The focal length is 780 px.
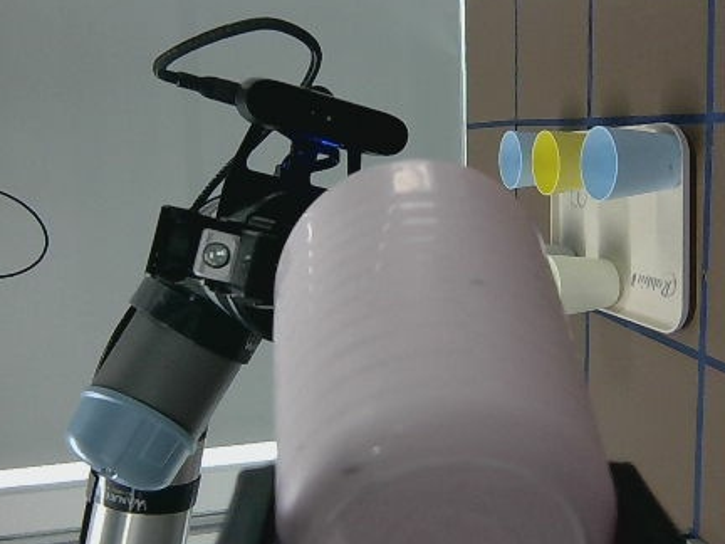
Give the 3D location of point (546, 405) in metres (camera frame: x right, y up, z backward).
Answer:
(0.031, -0.023, -0.134)

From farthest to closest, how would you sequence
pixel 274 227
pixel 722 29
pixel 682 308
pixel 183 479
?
pixel 682 308 → pixel 722 29 → pixel 183 479 → pixel 274 227

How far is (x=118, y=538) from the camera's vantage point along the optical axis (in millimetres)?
503

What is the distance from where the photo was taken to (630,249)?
2.952 ft

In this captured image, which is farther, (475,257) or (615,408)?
(615,408)

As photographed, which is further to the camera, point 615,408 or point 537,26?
point 537,26

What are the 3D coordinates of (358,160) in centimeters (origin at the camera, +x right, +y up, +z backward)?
(-0.2, 5.7, -39.8)

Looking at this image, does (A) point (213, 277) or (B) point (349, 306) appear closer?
(B) point (349, 306)

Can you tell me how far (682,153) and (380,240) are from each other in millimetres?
694

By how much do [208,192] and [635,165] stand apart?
0.49 metres

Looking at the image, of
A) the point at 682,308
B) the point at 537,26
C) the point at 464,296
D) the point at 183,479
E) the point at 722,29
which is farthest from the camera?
the point at 537,26

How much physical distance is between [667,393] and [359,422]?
0.81 meters

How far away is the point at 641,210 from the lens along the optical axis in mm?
868

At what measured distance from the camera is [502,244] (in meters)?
0.17

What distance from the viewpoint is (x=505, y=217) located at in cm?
17.8

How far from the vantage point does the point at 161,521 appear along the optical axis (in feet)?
1.67

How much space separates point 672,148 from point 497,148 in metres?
0.54

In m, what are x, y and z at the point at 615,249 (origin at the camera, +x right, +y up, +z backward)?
(0.304, 0.027, -0.935)

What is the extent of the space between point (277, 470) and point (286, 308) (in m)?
0.04

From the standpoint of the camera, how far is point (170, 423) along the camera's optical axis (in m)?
0.47

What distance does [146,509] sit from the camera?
0.50m

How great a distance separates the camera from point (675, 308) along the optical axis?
32.32 inches

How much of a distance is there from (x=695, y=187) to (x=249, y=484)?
0.72 metres
